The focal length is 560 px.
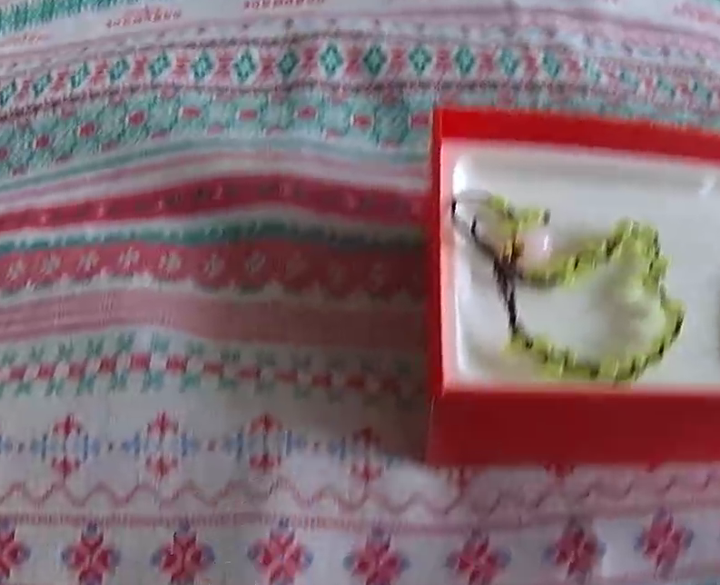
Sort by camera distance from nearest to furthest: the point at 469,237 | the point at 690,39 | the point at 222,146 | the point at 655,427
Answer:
the point at 655,427, the point at 469,237, the point at 222,146, the point at 690,39

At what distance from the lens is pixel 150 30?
0.981ft

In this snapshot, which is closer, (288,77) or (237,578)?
(237,578)

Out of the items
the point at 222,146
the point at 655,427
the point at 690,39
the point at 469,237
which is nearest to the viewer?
the point at 655,427

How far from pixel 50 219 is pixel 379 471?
0.157m

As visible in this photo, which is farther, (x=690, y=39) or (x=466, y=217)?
(x=690, y=39)

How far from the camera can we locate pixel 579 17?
0.292 m

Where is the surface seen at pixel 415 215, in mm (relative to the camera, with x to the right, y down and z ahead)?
(20, -28, 244)

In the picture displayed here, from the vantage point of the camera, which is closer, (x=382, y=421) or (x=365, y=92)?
(x=382, y=421)

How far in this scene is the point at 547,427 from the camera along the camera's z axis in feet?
0.537

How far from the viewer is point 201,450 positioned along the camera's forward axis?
186mm

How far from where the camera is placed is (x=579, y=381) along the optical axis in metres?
0.166

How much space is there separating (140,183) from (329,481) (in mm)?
133

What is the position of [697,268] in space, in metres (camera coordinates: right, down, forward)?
(0.103, -0.010, 0.187)

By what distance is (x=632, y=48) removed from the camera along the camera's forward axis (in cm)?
28.4

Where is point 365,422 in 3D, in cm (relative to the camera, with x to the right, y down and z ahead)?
(0.1, 3.9, 20.0)

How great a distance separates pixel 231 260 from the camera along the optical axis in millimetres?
227

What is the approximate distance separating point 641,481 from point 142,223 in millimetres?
192

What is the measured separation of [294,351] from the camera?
214mm

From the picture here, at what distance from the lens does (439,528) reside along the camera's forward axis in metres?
0.184

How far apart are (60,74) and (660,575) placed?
0.307 meters

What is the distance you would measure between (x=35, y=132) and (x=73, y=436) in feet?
0.458

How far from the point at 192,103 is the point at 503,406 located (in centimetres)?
17.7
